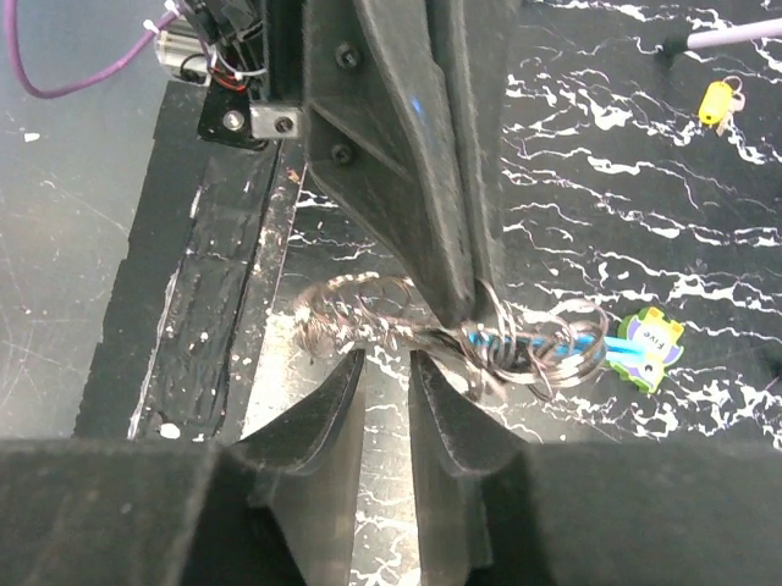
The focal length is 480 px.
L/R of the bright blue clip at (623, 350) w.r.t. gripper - right
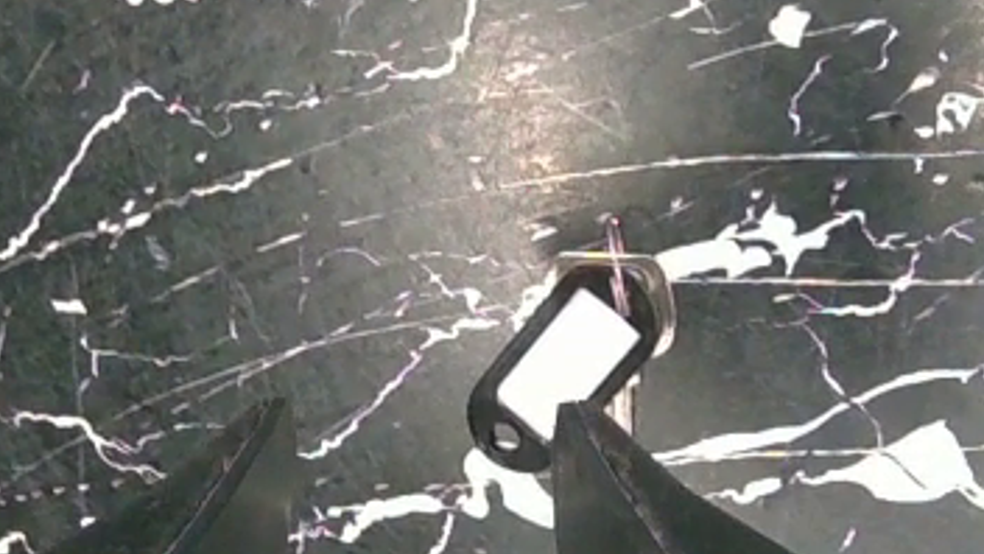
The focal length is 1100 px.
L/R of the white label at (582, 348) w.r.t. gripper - right
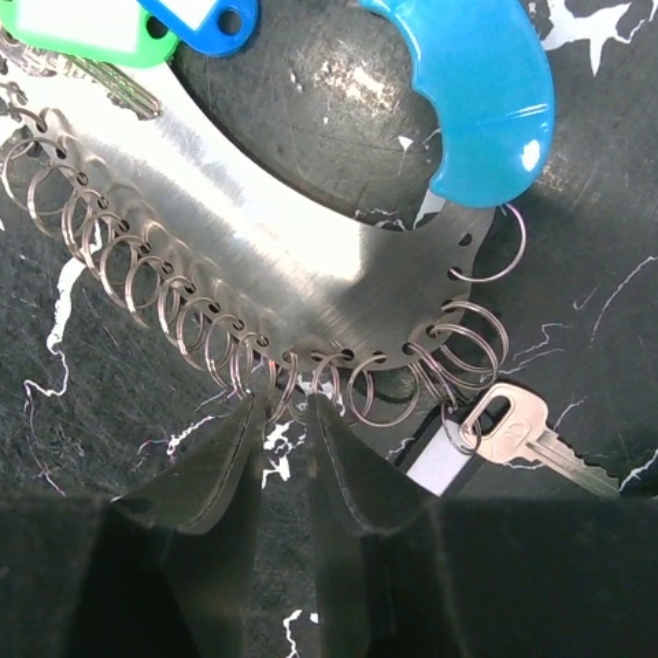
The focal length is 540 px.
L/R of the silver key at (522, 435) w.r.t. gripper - right
